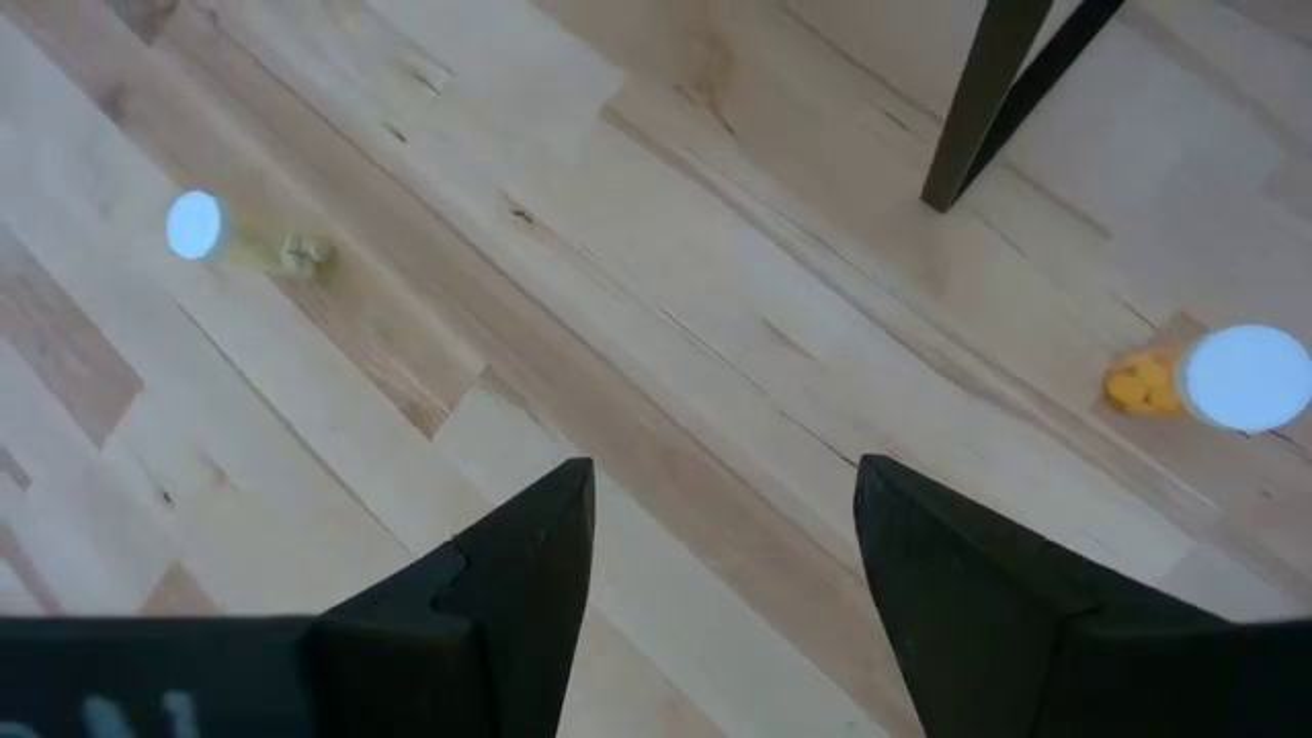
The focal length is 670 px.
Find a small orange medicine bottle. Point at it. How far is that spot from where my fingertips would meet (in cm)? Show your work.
Where the fingertips would meet: pixel (728, 485), depth ≈ 10.9 cm
Small orange medicine bottle: pixel (1233, 380), depth ≈ 16.1 cm
Ahead = object depth − fingertip depth = 16.1 − 10.9 = 5.2 cm
Right of the fingertips ≈ 12.9 cm
Down from the fingertips ≈ -1.7 cm
Straight-line distance = √(ahead² + right² + down²) = √(5.2² + 12.9² + (-1.7)²) = 14.0 cm
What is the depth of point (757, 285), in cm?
25.5
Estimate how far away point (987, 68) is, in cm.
14.5
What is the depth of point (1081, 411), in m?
0.22
